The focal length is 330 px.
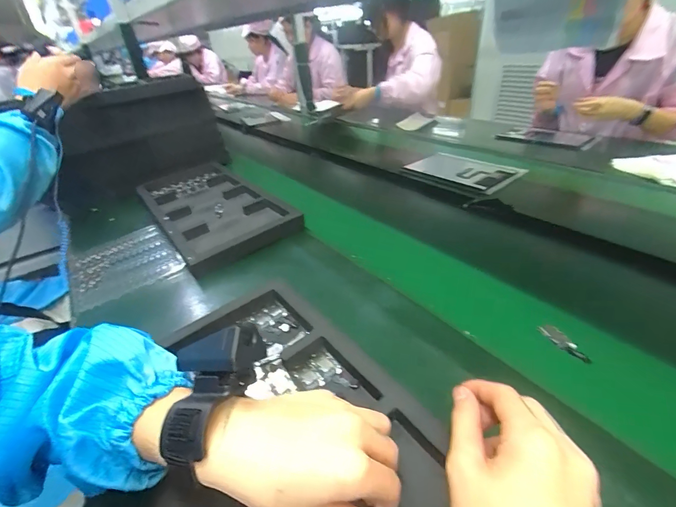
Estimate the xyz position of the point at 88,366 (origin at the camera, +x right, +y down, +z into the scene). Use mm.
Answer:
(-179, 81, 239)

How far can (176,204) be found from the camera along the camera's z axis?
78.9cm

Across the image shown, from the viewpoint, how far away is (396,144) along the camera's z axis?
47.45 inches

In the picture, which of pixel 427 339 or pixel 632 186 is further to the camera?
pixel 632 186

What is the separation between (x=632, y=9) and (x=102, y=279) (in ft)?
4.776

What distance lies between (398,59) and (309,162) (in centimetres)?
83.1

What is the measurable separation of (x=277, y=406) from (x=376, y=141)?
1180mm

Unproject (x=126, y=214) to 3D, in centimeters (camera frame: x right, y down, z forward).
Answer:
(-53.6, -9.9, 83.8)

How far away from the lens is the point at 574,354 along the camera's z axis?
37.3 centimetres

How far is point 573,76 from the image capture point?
113.4cm

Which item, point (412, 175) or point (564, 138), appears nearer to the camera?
point (412, 175)

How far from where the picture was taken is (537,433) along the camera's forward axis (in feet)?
0.625

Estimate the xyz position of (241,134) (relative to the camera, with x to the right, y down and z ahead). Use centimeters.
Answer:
(-42.3, -52.2, 143.8)

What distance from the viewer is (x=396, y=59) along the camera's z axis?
1540 millimetres

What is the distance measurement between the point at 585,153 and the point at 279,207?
906 mm

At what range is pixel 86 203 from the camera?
0.831 meters

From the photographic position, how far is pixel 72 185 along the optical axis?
0.839m

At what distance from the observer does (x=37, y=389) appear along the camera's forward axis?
0.258 m

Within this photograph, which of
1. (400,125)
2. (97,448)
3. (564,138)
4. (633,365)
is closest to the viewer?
(97,448)

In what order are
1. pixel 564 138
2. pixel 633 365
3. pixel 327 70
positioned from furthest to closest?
pixel 327 70 → pixel 564 138 → pixel 633 365

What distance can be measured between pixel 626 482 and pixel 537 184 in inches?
25.70

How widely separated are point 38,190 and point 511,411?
76.2cm

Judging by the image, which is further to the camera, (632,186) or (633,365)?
(632,186)
